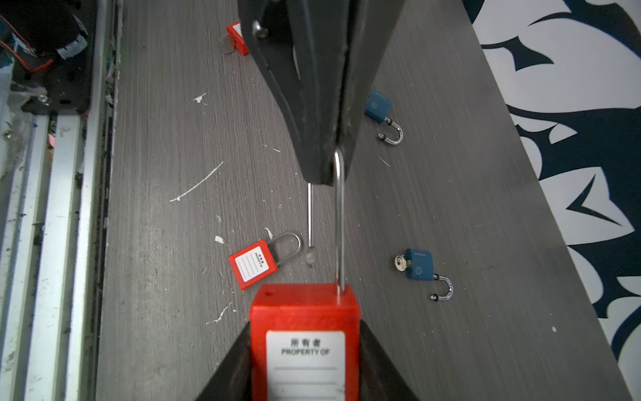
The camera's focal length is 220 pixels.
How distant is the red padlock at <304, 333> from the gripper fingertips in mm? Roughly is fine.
The gap from the gripper tips to the red padlock at <304, 333> is around 20mm.
